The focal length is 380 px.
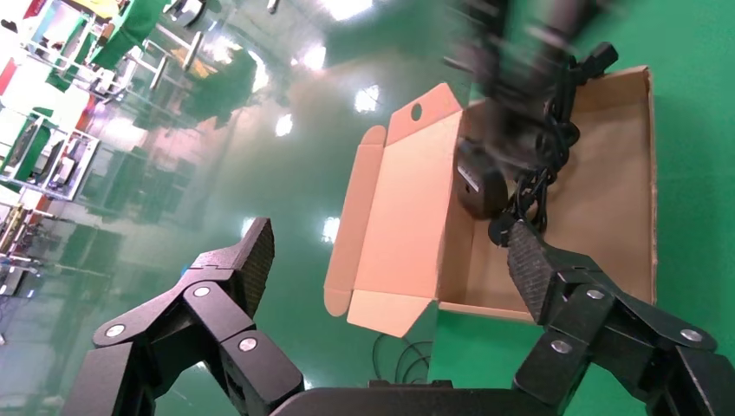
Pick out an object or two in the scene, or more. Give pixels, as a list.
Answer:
- mouse (480,180)

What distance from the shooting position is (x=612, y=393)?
306mm

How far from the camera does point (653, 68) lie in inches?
14.58

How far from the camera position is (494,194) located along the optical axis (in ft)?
1.257

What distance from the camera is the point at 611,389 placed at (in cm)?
30.7

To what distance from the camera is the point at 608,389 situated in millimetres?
309

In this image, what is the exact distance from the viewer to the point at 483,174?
1.257 feet

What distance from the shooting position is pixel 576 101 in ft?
1.275

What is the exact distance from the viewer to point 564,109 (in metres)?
0.344
